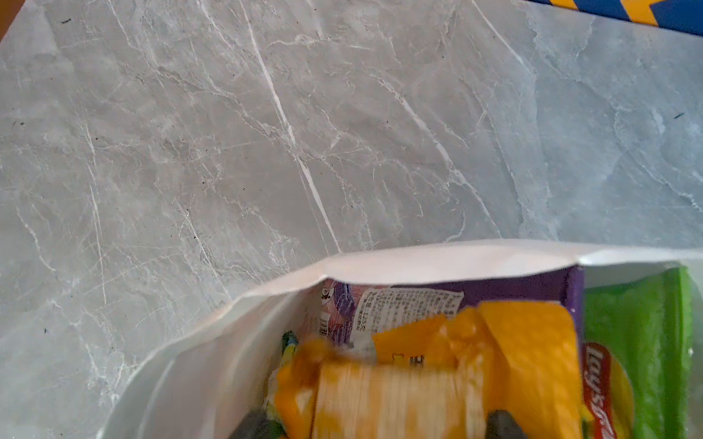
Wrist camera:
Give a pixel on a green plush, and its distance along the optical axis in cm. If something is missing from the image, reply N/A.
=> N/A
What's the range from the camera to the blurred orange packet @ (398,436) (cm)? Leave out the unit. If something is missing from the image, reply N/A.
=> 10.3
